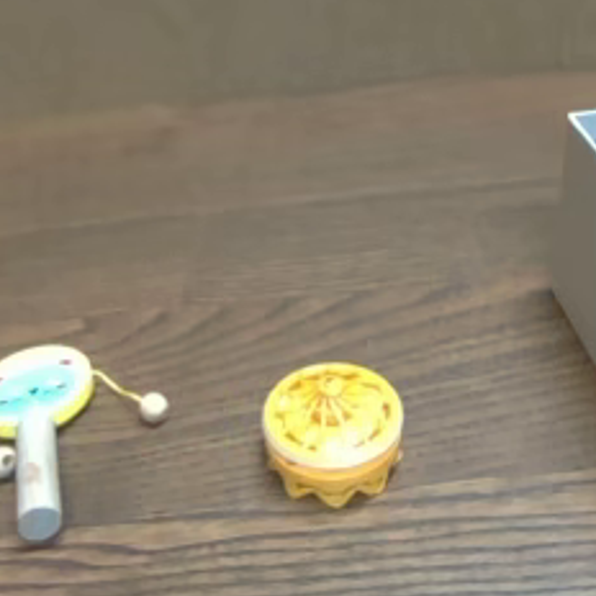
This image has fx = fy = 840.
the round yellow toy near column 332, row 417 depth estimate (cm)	30.5
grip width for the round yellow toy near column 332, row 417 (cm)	4.8
